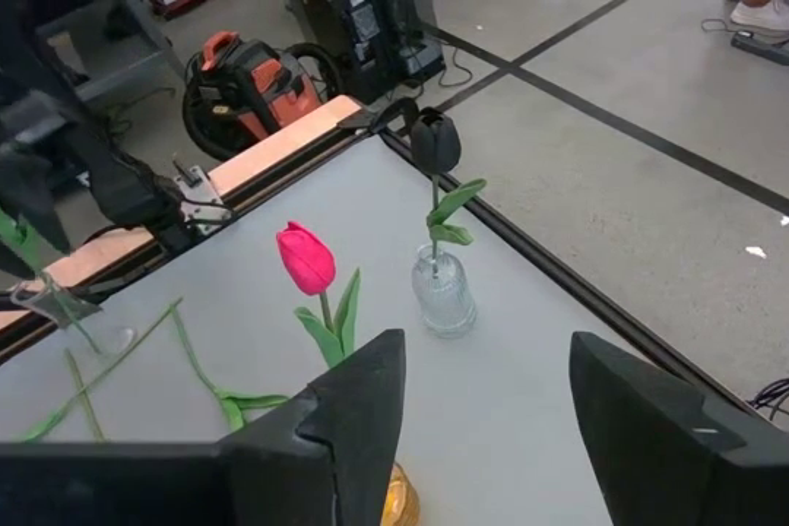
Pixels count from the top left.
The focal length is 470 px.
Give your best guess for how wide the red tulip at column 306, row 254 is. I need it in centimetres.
2.6
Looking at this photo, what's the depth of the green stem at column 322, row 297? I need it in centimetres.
30.5
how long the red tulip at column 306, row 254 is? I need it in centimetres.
4.5
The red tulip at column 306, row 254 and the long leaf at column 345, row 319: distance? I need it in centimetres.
5.5
